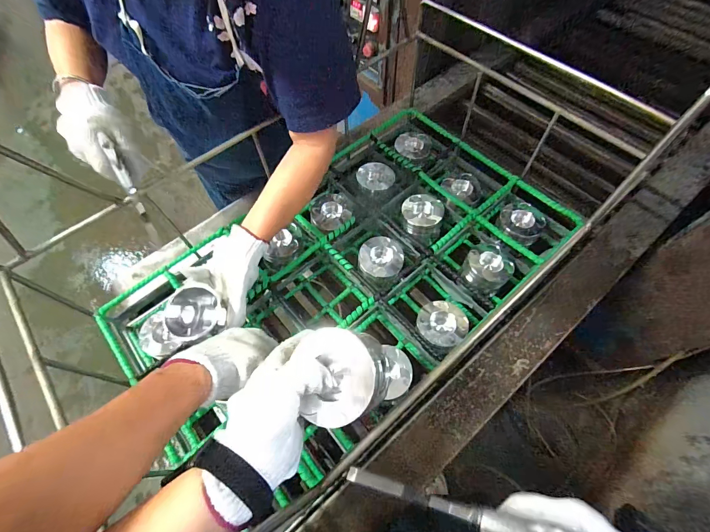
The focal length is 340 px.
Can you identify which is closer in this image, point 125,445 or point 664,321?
point 125,445

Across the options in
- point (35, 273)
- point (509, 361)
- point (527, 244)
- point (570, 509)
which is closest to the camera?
point (570, 509)

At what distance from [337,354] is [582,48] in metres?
1.471

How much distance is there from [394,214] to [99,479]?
0.622m

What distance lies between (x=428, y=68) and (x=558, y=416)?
1.264 m

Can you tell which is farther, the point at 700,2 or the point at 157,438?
the point at 700,2

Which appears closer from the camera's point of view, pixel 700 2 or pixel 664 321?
pixel 664 321

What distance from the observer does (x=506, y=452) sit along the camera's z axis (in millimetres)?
1172

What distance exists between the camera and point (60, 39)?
525mm

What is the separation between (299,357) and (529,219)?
57.6 cm

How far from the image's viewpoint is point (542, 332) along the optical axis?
61.9cm

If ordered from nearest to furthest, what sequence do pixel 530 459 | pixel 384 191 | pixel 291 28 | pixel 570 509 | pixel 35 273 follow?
1. pixel 570 509
2. pixel 291 28
3. pixel 384 191
4. pixel 530 459
5. pixel 35 273

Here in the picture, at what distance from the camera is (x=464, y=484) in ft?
3.226

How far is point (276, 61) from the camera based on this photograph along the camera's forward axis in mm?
491

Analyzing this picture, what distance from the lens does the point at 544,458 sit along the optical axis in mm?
1123

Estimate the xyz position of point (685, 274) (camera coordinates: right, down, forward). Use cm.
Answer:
(69.4, 1.9, 71.4)

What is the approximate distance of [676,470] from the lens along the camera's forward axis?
0.894m

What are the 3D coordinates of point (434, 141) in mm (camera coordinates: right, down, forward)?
(184, -289, 788)

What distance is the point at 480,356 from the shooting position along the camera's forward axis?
1.979 feet

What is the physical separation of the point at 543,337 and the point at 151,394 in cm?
60.7

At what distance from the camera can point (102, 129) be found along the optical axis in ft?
1.595

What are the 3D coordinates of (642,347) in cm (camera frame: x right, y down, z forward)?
(80.1, 22.9, 94.9)

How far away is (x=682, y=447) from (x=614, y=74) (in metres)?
1.228
